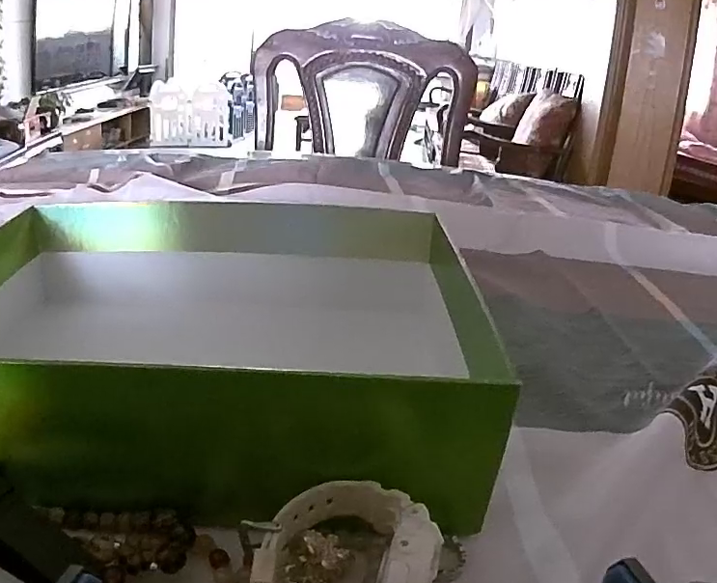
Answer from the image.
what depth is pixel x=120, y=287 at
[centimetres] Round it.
40 cm
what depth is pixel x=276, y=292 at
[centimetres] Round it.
40 cm
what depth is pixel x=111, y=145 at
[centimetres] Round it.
435 cm
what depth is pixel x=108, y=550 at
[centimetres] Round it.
19 cm
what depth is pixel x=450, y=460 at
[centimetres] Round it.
21 cm
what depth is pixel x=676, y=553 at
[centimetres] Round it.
22 cm
